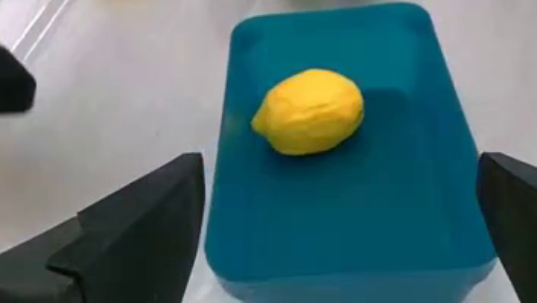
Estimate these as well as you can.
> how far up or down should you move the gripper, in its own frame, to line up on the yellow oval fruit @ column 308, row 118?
2 inches down
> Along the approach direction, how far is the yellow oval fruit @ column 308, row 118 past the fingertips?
approx. 7 inches
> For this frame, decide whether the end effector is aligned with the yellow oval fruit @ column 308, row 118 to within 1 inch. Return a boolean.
false
